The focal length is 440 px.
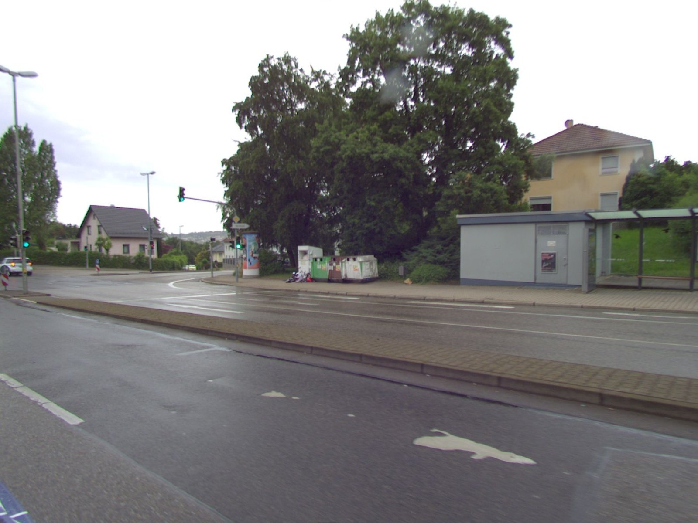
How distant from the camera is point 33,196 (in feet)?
168

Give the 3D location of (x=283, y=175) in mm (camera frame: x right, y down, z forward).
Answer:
(-4749, -6060, 31464)

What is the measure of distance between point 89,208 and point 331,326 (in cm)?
6857

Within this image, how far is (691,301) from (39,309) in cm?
2084

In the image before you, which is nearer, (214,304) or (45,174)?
(214,304)

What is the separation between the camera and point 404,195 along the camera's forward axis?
96.9 feet

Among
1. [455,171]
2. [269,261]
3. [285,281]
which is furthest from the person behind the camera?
[269,261]

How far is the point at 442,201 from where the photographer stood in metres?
25.9

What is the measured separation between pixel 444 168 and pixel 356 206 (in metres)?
6.23

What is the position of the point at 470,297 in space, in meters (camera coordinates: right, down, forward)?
(4.64, 1.34, 16.84)

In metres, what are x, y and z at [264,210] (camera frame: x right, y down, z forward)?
(-6.87, -4.03, 35.03)

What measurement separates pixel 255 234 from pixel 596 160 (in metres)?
27.3

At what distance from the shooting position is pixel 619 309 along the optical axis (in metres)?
13.2

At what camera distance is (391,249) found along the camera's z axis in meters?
31.2

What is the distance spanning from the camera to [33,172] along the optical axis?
2014 inches

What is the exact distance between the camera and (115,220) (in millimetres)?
66665

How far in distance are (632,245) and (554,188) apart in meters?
15.2

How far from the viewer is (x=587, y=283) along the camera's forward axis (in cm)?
1648

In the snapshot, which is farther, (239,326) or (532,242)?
(532,242)

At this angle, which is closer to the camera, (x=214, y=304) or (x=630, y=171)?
(x=214, y=304)

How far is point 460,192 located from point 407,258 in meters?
5.30

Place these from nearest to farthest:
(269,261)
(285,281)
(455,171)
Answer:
(455,171) → (285,281) → (269,261)

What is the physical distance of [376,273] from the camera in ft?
82.7
